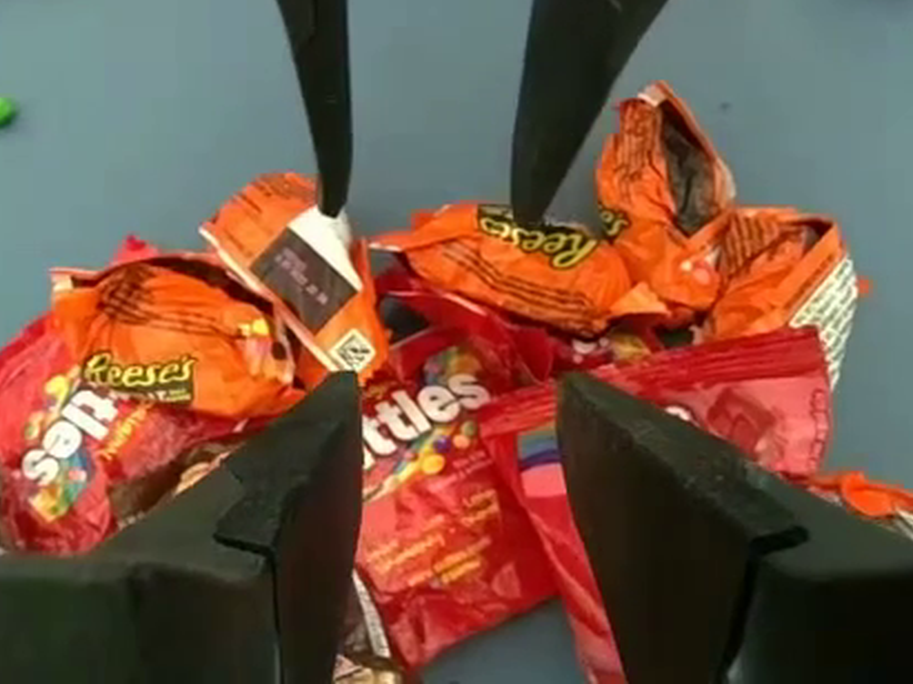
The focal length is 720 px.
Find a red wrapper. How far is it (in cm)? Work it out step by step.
Pixel: (449, 562)
Opposite edges: (404, 341), (468, 637)
Size in pixels = √((468 - 404)² + (637 - 341)²) = 303 px
Physical size ≈ 7.2 cm
Depth = focal length × physical size / size in pixels = 720 × 7.2 / 303 = 17.1 cm
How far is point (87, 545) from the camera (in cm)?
17.1
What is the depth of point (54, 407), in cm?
18.7
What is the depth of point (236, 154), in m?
0.245
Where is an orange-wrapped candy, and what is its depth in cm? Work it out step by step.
Pixel: (663, 174)
Opposite edges: (620, 128), (719, 281)
Size in pixels = √((719 - 620)² + (281 - 128)²) = 182 px
Physical size ≈ 5.2 cm
Depth = focal length × physical size / size in pixels = 720 × 5.2 / 182 = 20.6 cm
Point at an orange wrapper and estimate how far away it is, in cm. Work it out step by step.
Pixel: (545, 272)
Opposite edges: (411, 227), (665, 308)
Size in pixels = √((665 - 411)² + (308 - 227)²) = 267 px
Physical size ≈ 6.6 cm
Depth = focal length × physical size / size in pixels = 720 × 6.6 / 267 = 17.8 cm
